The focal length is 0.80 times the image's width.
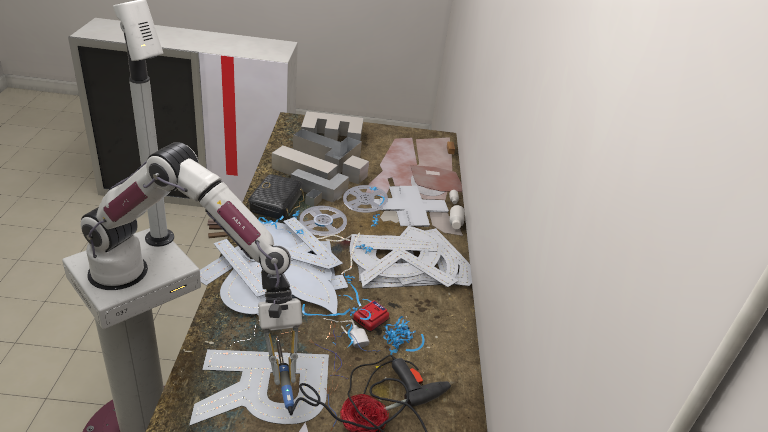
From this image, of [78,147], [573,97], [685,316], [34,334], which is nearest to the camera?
[685,316]

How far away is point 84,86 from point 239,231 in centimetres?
228.1

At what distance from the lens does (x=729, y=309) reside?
0.640 m

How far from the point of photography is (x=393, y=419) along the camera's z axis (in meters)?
1.657

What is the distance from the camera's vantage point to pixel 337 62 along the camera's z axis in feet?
14.417

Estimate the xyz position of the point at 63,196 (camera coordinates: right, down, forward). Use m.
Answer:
(-1.857, -0.113, 3.593)

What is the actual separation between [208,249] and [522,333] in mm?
2301

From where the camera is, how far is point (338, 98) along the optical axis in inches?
179.23

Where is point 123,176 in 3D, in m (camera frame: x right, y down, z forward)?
(-1.498, -0.227, 3.566)

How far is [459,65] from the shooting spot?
3.277 metres

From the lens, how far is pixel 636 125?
926mm

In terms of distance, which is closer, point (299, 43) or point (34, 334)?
point (34, 334)

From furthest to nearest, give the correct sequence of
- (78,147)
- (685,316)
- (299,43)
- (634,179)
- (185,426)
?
1. (299,43)
2. (78,147)
3. (185,426)
4. (634,179)
5. (685,316)

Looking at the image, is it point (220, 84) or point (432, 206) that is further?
point (220, 84)

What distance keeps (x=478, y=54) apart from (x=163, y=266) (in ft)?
5.086

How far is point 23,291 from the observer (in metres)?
2.953

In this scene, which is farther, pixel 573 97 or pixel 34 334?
pixel 34 334

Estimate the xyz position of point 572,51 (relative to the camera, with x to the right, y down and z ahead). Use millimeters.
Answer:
(392, -342, 1291)

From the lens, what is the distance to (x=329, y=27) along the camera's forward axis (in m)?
4.253

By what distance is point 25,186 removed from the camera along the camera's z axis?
363.2 cm

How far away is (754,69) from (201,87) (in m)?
2.950

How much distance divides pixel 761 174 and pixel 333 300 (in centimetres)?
149.7

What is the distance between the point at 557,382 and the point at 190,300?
2263 mm
